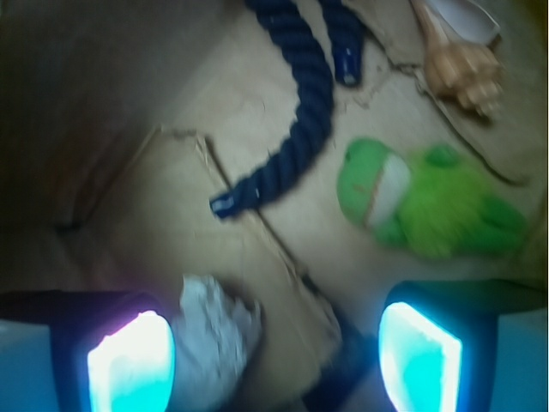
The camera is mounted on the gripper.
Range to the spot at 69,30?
4.8 in.
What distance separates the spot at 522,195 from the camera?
4.5 in.
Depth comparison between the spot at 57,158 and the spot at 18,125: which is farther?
The spot at 57,158.
